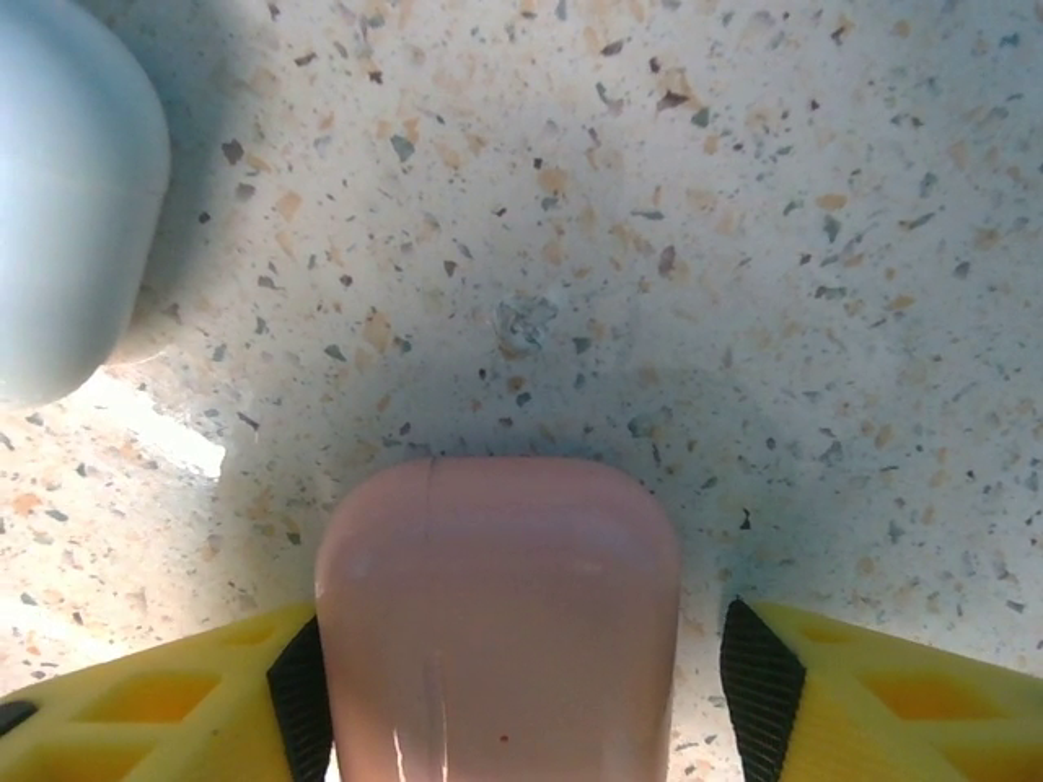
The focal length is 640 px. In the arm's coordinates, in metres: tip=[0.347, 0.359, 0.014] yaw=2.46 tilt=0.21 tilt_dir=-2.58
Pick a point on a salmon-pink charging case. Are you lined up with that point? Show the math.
Salmon-pink charging case: pixel (497, 595)
Where the gripper would land: (533, 634)
Offset right in the picture ≈ -0.005 m
Offset up in the picture ≈ 0.017 m
Picture right, in the arm's axes = (cos(yaw), sin(yaw)) = (cos(2.46), sin(2.46)) = (-0.777, 0.630)
Picture up, in the arm's axes = (-sin(yaw), cos(yaw)) = (-0.630, -0.777)
Move = offset right * picture right + offset up * picture up = -0.005 * (-0.777, 0.630) + 0.017 * (-0.630, -0.777) = (-0.007, -0.016) m
Target = tip + move = (0.347, 0.359) + (-0.007, -0.016) = (0.340, 0.343) m
Length of the move = sqrt((-0.007)^2 + (-0.016)^2) = 0.017 m
Lined up (within 0.02 m)? 0.017 < 0.02, so yes
